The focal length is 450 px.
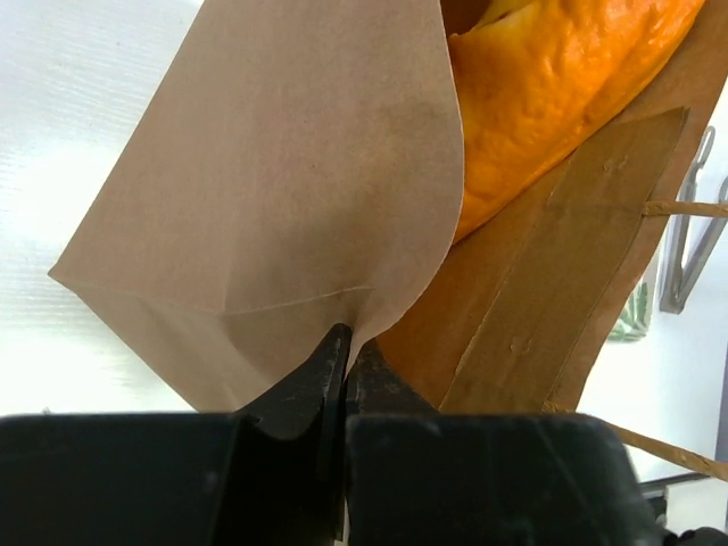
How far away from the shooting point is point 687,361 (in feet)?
2.260

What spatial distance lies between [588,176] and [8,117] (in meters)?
0.348

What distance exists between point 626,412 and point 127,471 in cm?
73.1

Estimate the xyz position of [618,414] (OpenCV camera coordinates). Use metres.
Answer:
(0.352, 0.190, 0.619)

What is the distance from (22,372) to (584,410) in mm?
602

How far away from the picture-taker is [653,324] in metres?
0.640

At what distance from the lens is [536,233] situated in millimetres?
184

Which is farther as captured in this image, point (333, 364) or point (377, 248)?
point (377, 248)

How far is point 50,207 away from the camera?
30.2 cm

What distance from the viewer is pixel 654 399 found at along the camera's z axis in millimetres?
657

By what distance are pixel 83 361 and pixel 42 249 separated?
8.2 centimetres

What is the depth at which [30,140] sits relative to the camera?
0.294 meters

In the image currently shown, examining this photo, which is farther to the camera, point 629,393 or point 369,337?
point 629,393

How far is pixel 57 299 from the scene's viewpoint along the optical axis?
305 millimetres

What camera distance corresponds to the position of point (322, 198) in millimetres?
163

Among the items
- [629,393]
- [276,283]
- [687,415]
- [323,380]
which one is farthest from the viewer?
[687,415]

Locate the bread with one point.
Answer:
(546, 80)

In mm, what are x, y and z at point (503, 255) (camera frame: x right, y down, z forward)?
(58, -10, 190)
